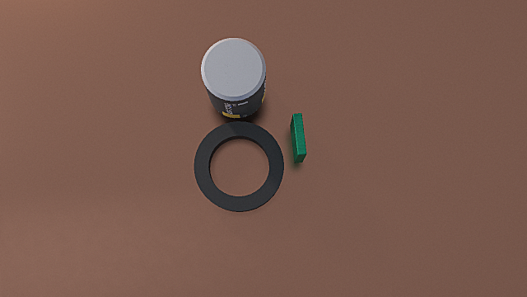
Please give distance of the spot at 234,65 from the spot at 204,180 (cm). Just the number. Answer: 15.4
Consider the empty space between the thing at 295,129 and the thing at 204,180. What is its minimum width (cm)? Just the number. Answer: 1.4
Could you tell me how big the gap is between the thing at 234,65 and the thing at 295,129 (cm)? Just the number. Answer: 4.6
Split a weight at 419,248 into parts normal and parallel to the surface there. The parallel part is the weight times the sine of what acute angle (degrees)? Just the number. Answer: 0
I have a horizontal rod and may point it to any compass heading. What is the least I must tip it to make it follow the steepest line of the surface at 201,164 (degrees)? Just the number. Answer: 0
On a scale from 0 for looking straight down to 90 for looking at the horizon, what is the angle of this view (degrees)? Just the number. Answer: 8
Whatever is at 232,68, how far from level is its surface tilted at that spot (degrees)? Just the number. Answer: 0
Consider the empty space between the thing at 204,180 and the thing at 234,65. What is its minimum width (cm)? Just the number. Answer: 0.8
